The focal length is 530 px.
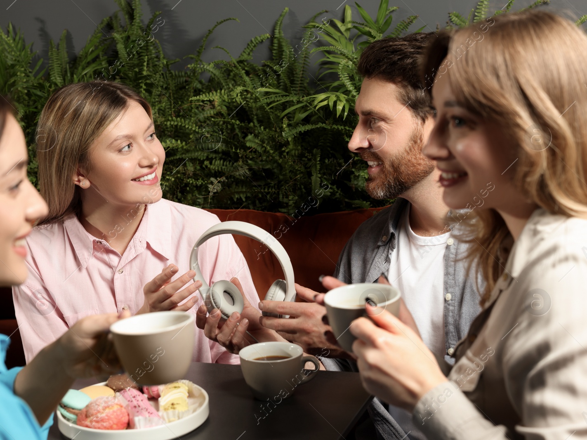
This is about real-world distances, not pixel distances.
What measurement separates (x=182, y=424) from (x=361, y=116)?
1441mm

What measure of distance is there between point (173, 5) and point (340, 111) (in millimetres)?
1643

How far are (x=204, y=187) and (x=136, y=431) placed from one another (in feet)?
6.95

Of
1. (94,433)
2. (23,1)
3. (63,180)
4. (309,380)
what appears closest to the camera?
(94,433)

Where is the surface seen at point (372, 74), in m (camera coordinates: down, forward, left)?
(-0.59, 2.13, -0.32)

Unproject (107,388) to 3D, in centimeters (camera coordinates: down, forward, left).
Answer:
(42, 131, 47)

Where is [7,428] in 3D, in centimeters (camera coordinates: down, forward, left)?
(36, 90, 49)

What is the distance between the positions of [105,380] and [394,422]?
3.17 ft

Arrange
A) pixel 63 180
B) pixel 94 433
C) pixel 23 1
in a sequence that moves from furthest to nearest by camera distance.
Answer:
1. pixel 23 1
2. pixel 63 180
3. pixel 94 433

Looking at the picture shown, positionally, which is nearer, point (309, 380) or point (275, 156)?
point (309, 380)

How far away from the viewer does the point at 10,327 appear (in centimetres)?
275

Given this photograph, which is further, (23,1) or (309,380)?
(23,1)

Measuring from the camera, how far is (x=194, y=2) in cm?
350

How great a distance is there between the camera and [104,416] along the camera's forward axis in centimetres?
112

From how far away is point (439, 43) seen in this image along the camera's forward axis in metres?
1.12

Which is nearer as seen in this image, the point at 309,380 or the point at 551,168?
the point at 551,168

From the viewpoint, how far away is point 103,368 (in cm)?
99

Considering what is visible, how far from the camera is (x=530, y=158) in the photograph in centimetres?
87

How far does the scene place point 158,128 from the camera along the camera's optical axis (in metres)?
3.21

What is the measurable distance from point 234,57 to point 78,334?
2823 mm

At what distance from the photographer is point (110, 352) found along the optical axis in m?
0.98

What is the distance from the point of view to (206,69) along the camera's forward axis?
3.22 m

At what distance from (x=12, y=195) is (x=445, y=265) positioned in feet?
4.74
